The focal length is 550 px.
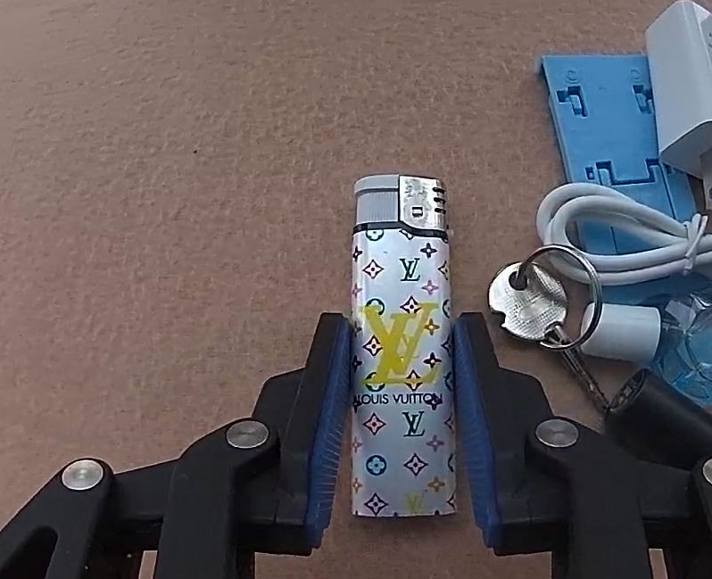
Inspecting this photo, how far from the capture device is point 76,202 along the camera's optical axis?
0.15 m

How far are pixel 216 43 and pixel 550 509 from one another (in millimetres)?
159

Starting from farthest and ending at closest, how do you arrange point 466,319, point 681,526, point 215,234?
point 215,234 > point 466,319 > point 681,526

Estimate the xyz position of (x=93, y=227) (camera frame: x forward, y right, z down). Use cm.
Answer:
(14.5, -7.6, -1.5)

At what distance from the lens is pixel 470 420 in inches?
3.75

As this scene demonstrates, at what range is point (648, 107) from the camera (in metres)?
0.13

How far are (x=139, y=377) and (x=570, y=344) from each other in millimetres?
103

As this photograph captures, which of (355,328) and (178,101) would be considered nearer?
(355,328)

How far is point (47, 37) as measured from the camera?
0.17 metres

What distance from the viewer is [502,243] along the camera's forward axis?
0.13 m

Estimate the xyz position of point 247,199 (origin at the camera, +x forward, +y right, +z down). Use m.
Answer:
(0.142, -0.029, -0.023)

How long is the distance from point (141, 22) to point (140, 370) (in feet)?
0.39

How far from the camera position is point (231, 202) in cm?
14.2

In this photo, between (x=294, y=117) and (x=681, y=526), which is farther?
(x=294, y=117)

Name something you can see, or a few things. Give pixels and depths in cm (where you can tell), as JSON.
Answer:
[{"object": "blue plastic holder", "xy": [602, 112], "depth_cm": 13.3}, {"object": "ring", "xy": [595, 294]}, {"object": "coiled white cable", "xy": [672, 237]}, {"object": "white lighter", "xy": [400, 300], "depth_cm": 11.9}]

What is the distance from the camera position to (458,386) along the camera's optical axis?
0.11m

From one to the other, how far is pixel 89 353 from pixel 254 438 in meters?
0.07

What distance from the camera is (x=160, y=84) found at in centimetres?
15.7
